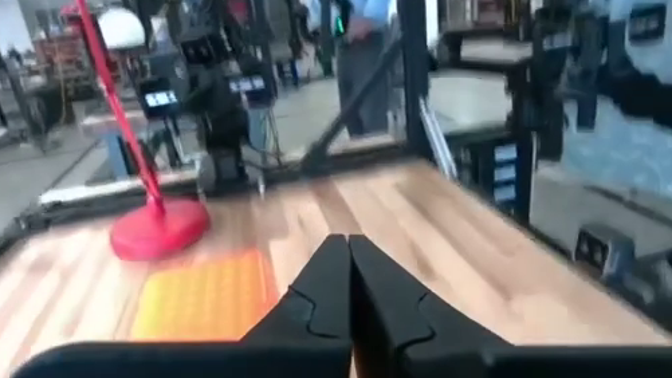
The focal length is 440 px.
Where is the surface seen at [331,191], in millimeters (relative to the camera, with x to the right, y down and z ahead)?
(-8, 3, 768)

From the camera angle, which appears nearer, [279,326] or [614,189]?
[279,326]

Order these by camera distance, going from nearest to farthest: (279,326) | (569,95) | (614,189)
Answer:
(279,326), (569,95), (614,189)

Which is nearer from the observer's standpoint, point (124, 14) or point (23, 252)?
point (23, 252)

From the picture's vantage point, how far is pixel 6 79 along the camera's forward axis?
451.3 centimetres

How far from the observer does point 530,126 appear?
903mm

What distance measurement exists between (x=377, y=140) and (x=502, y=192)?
288 mm

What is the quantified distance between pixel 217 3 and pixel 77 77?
502.1 centimetres

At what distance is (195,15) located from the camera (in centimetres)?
61.9

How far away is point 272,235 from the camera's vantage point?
2.095 ft

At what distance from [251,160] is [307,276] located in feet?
2.477

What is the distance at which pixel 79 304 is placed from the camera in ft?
1.691

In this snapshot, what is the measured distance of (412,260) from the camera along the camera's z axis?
1.774 ft

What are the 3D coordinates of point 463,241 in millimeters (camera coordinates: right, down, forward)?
(163, 68, 570)

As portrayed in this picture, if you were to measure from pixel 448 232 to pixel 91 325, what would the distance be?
0.455m

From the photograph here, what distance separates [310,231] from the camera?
0.637m

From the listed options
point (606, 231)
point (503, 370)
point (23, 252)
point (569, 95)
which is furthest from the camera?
point (569, 95)

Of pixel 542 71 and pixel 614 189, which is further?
pixel 614 189

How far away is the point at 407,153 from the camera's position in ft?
2.855

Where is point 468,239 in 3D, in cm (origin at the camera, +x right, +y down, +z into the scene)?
(17.2, 6.5, 57.5)

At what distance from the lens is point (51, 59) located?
15.034 ft

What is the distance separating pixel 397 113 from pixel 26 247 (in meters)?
0.690

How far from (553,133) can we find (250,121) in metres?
0.627
